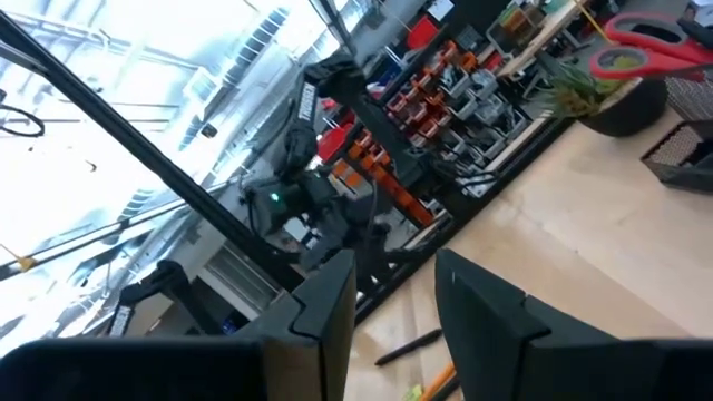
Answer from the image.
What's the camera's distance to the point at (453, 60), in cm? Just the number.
208.7
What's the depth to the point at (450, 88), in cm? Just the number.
210.4
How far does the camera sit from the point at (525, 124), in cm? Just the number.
211.4
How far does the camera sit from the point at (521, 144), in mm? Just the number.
721
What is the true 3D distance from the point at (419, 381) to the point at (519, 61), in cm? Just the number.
214.5
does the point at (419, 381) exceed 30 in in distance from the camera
no
